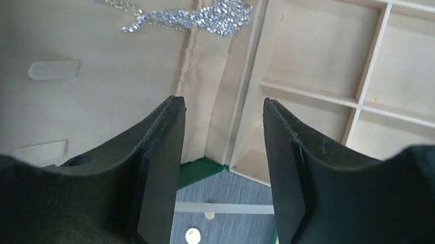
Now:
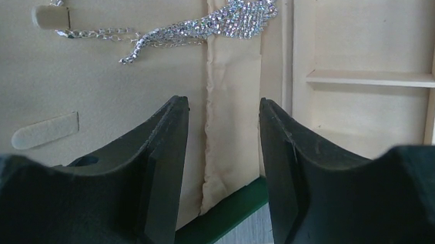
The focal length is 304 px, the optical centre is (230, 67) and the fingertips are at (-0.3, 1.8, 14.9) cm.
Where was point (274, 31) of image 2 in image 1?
[243, 37]
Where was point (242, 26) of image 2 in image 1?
[221, 26]
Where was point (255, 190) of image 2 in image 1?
[199, 166]
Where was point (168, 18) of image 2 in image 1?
[165, 3]
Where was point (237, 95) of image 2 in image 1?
[203, 82]
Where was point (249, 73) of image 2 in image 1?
[216, 66]
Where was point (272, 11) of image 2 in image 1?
[246, 19]
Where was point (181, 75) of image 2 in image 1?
[164, 53]
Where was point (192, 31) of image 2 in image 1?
[182, 20]
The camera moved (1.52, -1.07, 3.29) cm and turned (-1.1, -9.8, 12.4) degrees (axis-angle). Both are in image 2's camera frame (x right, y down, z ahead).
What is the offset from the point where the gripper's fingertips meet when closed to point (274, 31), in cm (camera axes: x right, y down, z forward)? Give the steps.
Same point in image 1: (243, 37)
Lens distortion: small
Corrected for the turn = (243, 37) rotated by (1.1, 9.8, -12.4) degrees = (288, 23)
Disparity in x = 288 - 274 = 14 px
Pixels from centre = 288 - 230 = 58 px
Depth = (focal length × move right - pixels from centre × move ahead) / disparity = (304 × 1.52 - 58 × 3.29) / 14 = (462.08 - 190.82) / 14 = 271.26 / 14 = 19.4 cm
Right of the camera = (x - centre x) × depth / focal length = (274 - 230) × 19.4 / 304 = 2.8 cm
Down from the camera = (y - centre y) × depth / focal length = (31 - 67) × 19.4 / 304 = -2.3 cm
From the fingertips = (right, down, depth) - fingertips = (2.8, -2.3, 19.4) - (-0.3, 1.8, 14.9) = (3.1, -4.1, 4.5) cm
Would closing now pinch that exact spot? no
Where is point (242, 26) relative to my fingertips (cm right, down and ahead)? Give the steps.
Same point in image 1: (221, 26)
Lens distortion: small
Corrected for the turn = (221, 26) rotated by (1.1, 9.8, -12.4) degrees = (264, 17)
Disparity in x = 264 - 242 = 22 px
Pixels from centre = 264 - 230 = 34 px
Depth = (focal length × move right - pixels from centre × move ahead) / disparity = (304 × 1.52 - 34 × 3.29) / 22 = (462.08 - 111.86) / 22 = 350.22 / 22 = 15.9 cm
Right of the camera = (x - centre x) × depth / focal length = (242 - 230) × 15.9 / 304 = 0.6 cm
Down from the camera = (y - centre y) × depth / focal length = (26 - 67) × 15.9 / 304 = -2.1 cm
From the fingertips = (right, down, depth) - fingertips = (0.6, -2.1, 15.9) - (-0.3, 1.8, 14.9) = (0.9, -3.9, 1.0) cm
Would closing now pinch that exact spot? no
